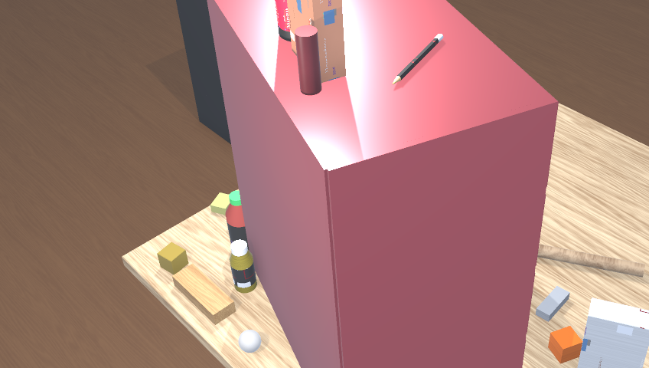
The spot at pixel [347, 248] has a depth from the camera of 101 centimetres.
The camera sees the ball seen at [249, 341] at a depth of 147 centimetres.
Between the block seen at [172, 258] and the cylinder seen at [308, 60], the object deeper in the scene is the block.
The range from the camera to the spot at pixel [562, 303] is 153 centimetres.
Along the camera's viewing axis, the spot at pixel [370, 129] is 98 centimetres out.
From the lens, the spot at pixel [255, 257] is about 160 centimetres away.
Depth-wise, the spot at pixel [219, 320] exceeds the spot at pixel [362, 77] by 49 centimetres.
From the cylinder seen at [308, 60] to the ball seen at [249, 341] it is 63 centimetres.
